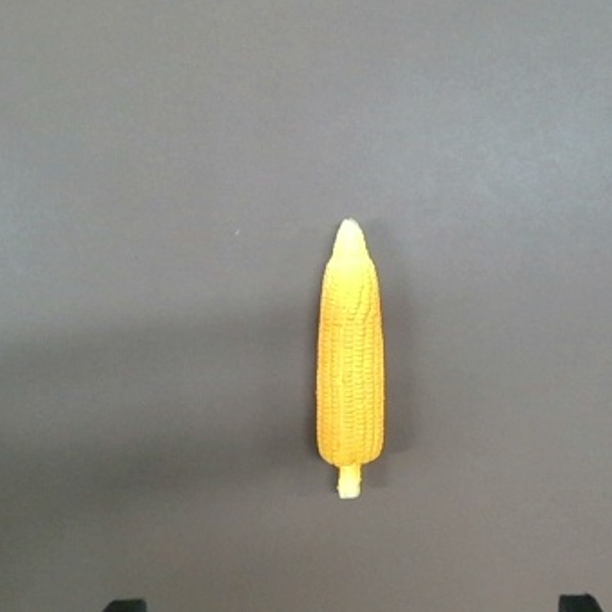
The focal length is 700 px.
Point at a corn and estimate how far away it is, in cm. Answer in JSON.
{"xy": [351, 359], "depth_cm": 50.1}
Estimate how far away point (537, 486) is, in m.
0.56
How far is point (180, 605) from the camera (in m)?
0.58
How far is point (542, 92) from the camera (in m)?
0.51
